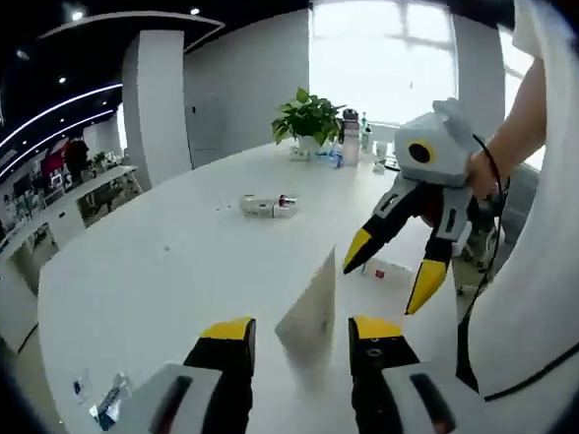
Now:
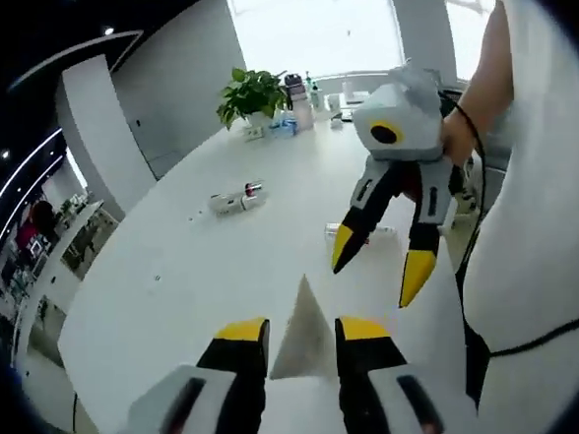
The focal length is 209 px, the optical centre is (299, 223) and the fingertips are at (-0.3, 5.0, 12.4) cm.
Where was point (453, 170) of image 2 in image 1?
[472, 200]
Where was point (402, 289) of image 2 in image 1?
[411, 296]
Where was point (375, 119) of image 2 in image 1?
[415, 138]
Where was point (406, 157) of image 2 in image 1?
[433, 180]
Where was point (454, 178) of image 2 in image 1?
[472, 206]
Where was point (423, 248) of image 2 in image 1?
[437, 260]
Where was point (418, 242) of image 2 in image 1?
[433, 255]
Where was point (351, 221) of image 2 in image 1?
[370, 227]
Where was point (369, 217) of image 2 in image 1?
[388, 227]
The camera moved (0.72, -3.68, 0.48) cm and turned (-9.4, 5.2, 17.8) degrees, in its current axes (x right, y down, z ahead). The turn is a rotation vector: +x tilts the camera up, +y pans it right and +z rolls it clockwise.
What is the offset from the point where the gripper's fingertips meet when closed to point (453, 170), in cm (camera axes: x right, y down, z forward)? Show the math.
Same point in image 1: (472, 200)
Lens distortion: too large to triangulate
Depth by eye ≈ 13.3 cm
Right of the camera ≈ 12.7 cm
Down from the camera ≈ -4.4 cm
Offset = (right, down, depth) − fingertips = (12.7, -4.4, 13.3) − (-0.3, 5.0, 12.4) = (13.0, -9.4, 0.9) cm
Between the fingers? no
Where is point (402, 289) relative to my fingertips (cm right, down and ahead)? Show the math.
Same point in image 1: (411, 296)
Lens distortion: large, but it mostly cancels out here
Corrected for the turn = (411, 296) rotated by (9.4, -5.2, -17.8) degrees = (396, 226)
Disparity in y = 226 − 289 = -63 px
Pixels from centre = 226 − 223 = 3 px
Depth = (focal length × move down − pixels from centre × move ahead) ÷ disparity = (209 × (-3.68) − 3 × 0.48) ÷ (-63) = (-769.12 − 1.44) ÷ (-63) = -770.56 ÷ (-63) = 12.2 cm
Right of the camera ≈ 6.9 cm
Down from the camera ≈ 4.4 cm
Offset = (right, down, depth) − fingertips = (6.9, 4.4, 12.2) − (-0.3, 5.0, 12.4) = (7.2, -0.6, -0.2) cm
Between the fingers? no
